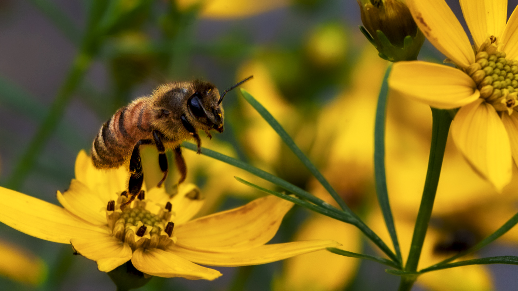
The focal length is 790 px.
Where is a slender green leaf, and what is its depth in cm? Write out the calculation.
Position in the image: (293, 191)
Endpoints: (185, 141), (396, 256)
Size in pixels = √((396 − 185)² + (256 − 141)²) = 240 px
Physical size ≈ 1.8 cm
Depth = focal length × physical size ÷ size in pixels = 790 × 1.8 ÷ 240 = 5.9 cm
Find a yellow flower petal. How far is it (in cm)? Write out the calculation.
Position in the image: (254, 252)
Endpoints: (172, 251), (338, 245)
Size in pixels = √((338 − 172)² + (251 − 245)²) = 166 px
Physical size ≈ 1.3 cm
Depth = focal length × physical size ÷ size in pixels = 790 × 1.3 ÷ 166 = 6.2 cm
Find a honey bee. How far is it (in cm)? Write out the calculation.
Position in the image: (159, 129)
Endpoints: (96, 166), (251, 76)
Size in pixels = √((251 − 96)² + (166 − 76)²) = 179 px
Physical size ≈ 1.7 cm
Depth = focal length × physical size ÷ size in pixels = 790 × 1.7 ÷ 179 = 7.5 cm
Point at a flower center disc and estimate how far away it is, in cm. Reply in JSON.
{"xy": [141, 225], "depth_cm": 6.7}
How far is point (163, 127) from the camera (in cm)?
7.3
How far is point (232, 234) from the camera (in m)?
0.066
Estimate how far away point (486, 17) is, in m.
0.060
